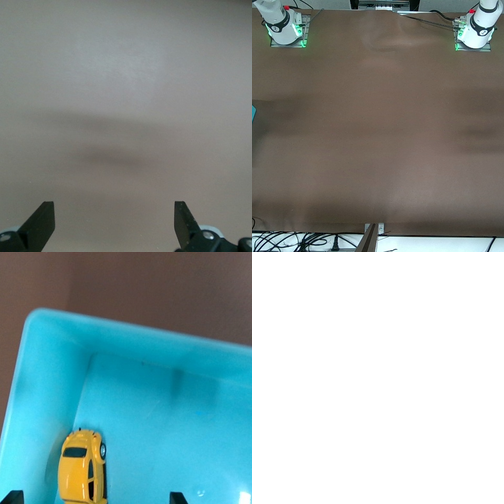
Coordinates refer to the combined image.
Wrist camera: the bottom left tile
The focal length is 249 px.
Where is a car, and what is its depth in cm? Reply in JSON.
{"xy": [83, 476], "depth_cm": 24.9}
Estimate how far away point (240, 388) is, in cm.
23.1
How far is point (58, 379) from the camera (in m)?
0.247
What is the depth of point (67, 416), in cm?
27.4
